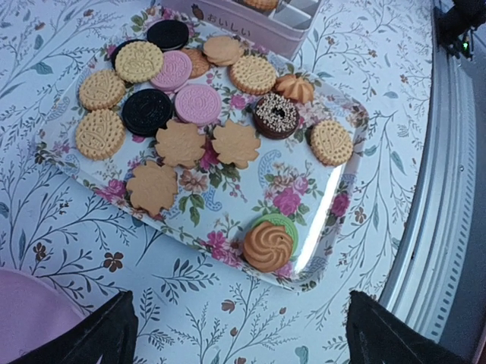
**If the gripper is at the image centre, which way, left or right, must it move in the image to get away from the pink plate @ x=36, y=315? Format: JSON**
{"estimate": "right"}

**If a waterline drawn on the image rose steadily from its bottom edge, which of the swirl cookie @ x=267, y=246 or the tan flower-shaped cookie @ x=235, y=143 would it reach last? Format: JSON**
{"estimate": "the tan flower-shaped cookie"}

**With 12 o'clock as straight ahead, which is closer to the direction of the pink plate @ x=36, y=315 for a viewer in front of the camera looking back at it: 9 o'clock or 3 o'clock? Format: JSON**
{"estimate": "3 o'clock"}

